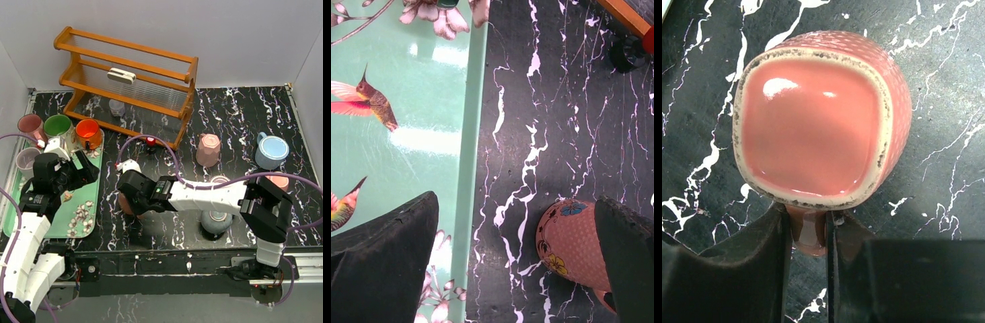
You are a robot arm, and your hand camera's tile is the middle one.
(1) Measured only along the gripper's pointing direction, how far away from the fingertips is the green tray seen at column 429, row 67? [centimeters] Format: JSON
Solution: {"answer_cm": 15.0}
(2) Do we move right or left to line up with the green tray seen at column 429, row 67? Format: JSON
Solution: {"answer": "left"}
